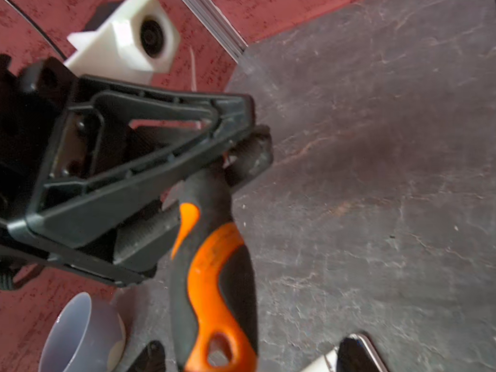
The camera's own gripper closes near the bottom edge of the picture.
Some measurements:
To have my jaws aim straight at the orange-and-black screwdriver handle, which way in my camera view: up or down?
up
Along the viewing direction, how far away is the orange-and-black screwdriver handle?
approximately 87 millimeters
